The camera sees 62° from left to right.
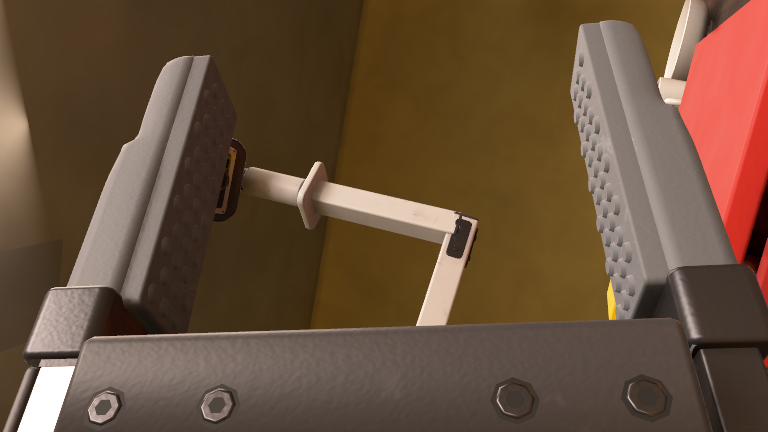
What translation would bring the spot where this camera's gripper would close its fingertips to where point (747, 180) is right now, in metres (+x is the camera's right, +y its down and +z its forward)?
(0.157, 0.013, 0.153)

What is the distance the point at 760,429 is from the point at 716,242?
0.03m

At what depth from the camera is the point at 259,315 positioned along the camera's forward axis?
489.9 cm

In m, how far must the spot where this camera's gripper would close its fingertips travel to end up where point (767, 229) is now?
0.51

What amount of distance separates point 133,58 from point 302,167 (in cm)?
214.8

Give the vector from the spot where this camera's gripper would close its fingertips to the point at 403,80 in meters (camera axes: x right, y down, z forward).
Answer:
(0.163, -1.116, 5.292)

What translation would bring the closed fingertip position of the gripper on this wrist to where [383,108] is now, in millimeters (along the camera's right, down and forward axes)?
(-6, -894, 5379)

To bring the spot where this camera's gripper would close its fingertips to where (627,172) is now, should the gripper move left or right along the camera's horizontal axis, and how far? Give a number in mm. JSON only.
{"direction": "right", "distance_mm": 34}

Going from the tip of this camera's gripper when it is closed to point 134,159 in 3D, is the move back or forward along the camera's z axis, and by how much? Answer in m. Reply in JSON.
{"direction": "back", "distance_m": 0.019}

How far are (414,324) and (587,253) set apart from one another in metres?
1.60

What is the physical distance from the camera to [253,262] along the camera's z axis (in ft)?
15.10

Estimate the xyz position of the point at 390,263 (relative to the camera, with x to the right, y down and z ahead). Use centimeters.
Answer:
(5.7, 42.0, 567.2)

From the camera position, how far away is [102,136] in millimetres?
2900

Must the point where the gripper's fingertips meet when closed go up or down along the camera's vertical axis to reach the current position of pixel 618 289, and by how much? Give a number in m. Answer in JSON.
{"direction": "down", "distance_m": 0.039}

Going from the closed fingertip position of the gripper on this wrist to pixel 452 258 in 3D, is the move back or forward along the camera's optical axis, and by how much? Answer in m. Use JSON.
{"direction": "forward", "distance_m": 0.531}

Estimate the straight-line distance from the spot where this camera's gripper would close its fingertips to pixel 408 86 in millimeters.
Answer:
5396

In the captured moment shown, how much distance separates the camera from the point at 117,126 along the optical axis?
9.766ft

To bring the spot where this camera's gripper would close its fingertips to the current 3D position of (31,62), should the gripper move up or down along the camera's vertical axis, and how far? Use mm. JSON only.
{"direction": "up", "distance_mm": 559}

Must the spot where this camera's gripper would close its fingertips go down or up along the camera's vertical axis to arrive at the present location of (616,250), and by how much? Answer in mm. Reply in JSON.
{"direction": "down", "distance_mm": 34}

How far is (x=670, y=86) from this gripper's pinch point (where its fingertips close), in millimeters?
1062
